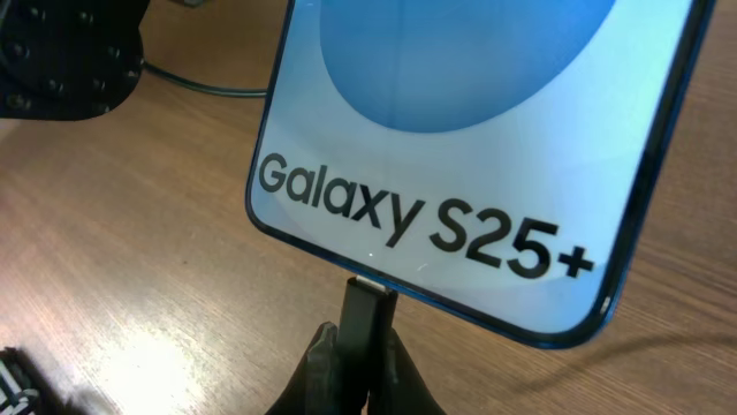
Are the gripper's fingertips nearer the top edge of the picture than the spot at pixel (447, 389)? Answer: Yes.
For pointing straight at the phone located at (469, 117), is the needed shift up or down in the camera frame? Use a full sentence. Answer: Per the wrist feed, pointing the jaws at the phone located at (469, 117) needs a move up.
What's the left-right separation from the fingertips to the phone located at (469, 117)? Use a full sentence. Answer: The side-to-side move that centers the gripper on the phone located at (469, 117) is 18 mm right.
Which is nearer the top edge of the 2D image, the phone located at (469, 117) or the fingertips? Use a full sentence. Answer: The phone located at (469, 117) is closer to the top edge than the fingertips.
